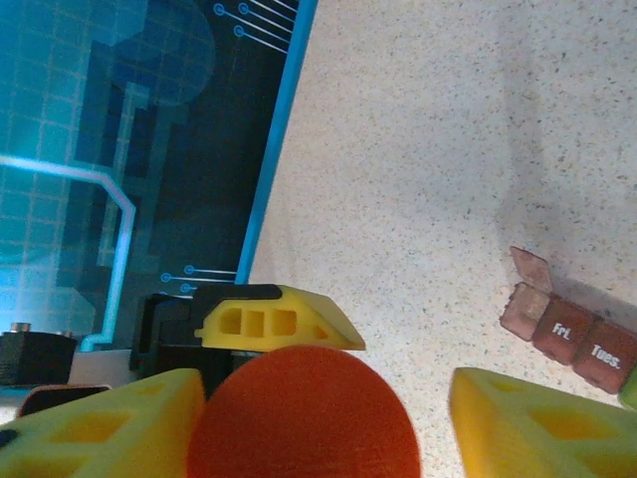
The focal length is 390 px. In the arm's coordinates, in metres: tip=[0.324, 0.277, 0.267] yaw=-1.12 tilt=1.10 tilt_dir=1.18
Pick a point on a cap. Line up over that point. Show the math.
Cap: at (304, 423)
Going straight down, the gripper lands at: (325, 387)
Gap right in the image ≈ 0.008 m, ignoring height (the point only appears left of the landing spot because of the viewpoint)
Gap up in the image ≈ -0.006 m
Image right, in the arm's axes = (cos(yaw), sin(yaw)) = (cos(-1.12), sin(-1.12)) = (0.436, -0.900)
Image up, in the arm's axes = (-sin(yaw), cos(yaw)) = (0.900, 0.436)
Move = gap right × image right + gap up × image up = 0.008 × (0.436, -0.900) + (-0.006) × (0.900, 0.436) = (-0.002, -0.010) m
Target = tip + move = (0.324, 0.277) + (-0.002, -0.010) = (0.322, 0.267) m
Distance to move = √((-0.002)² + (-0.010)²) = 0.010 m
Lined up already (within 0.02 m)? 0.010 < 0.02, so yes
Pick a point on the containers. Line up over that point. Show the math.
Containers: at (567, 329)
Going straight down, the gripper lands at: (325, 387)
Gap right in the image ≈ -0.037 m, ignoring height (the point only appears right of the landing spot because of the viewpoint)
Gap up in the image ≈ 0.020 m
Image right, in the arm's axes = (cos(yaw), sin(yaw)) = (cos(-1.12), sin(-1.12)) = (0.436, -0.900)
Image up, in the arm's axes = (-sin(yaw), cos(yaw)) = (0.900, 0.436)
Move = gap right × image right + gap up × image up = -0.037 × (0.436, -0.900) + 0.020 × (0.900, 0.436) = (0.002, 0.042) m
Target = tip + move = (0.324, 0.277) + (0.002, 0.042) = (0.326, 0.319) m
Distance to move = √(0.002² + 0.042²) = 0.042 m
Lined up already (within 0.02 m)? 0.042 ≥ 0.02, so no
